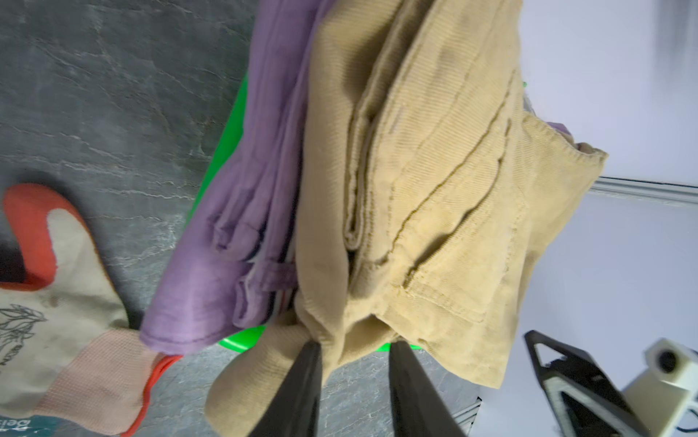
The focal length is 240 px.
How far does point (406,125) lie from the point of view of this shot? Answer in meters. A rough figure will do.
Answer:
I'd estimate 0.10 meters.
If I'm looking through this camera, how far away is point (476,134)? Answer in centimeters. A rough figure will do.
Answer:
Approximately 13 centimeters.
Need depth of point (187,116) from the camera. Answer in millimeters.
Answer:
Close to 185 millimeters.
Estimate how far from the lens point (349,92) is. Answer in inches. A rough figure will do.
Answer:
Maybe 3 inches.
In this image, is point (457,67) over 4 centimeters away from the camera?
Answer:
Yep
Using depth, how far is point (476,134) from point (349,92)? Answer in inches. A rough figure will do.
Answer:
roughly 3 inches
